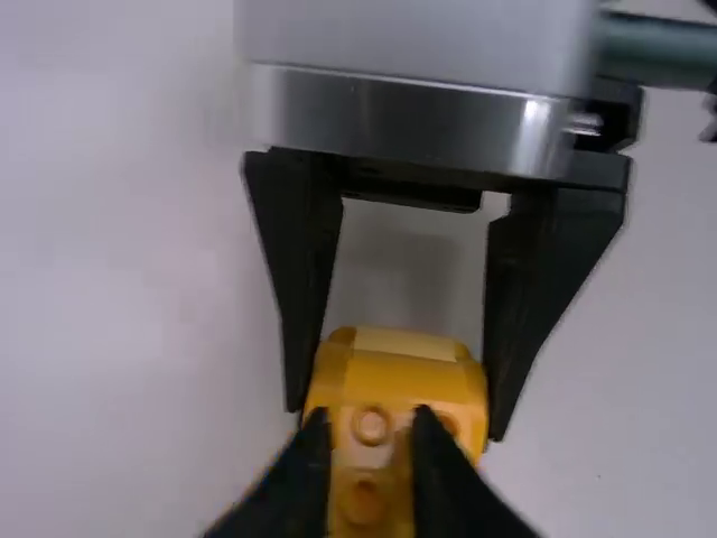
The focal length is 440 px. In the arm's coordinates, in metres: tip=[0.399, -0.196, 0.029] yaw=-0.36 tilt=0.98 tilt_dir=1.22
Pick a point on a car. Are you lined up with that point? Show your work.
Car: at (399, 388)
Spot straight below the gripper: (370, 439)
Offset right in the picture: about 0.007 m
Offset up in the picture: about 0.012 m
Picture right, in the arm's axes = (cos(yaw), sin(yaw)) = (cos(-0.36), sin(-0.36)) = (0.936, -0.352)
Picture up, in the arm's axes = (-sin(yaw), cos(yaw)) = (0.352, 0.936)
Move = offset right * picture right + offset up * picture up = 0.007 * (0.936, -0.352) + 0.012 * (0.352, 0.936) = (0.011, 0.009) m
New position = tip + move = (0.399, -0.196) + (0.011, 0.009) = (0.410, -0.187) m
Length of the move = sqrt(0.011^2 + 0.009^2) = 0.014 m
Lined up (within 0.02 m)? 0.014 < 0.02, so yes
